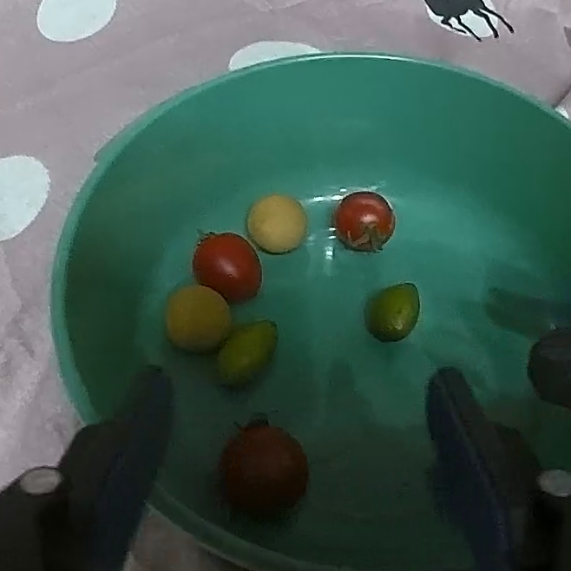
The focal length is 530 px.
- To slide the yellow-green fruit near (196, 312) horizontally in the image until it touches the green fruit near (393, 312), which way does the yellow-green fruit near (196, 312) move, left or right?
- right
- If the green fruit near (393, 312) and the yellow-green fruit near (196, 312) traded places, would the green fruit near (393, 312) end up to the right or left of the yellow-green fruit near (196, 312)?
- left
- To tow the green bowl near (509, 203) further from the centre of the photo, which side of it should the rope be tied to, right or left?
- right
